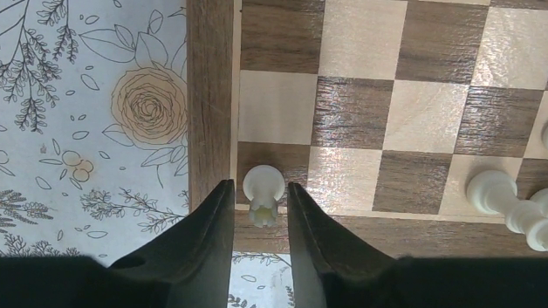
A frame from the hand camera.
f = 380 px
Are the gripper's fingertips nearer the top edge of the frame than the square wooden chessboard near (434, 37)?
no
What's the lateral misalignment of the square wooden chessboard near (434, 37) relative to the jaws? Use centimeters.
6.6 to the right
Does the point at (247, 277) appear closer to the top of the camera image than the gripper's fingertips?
no
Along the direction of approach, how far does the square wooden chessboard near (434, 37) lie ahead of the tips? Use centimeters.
4.1
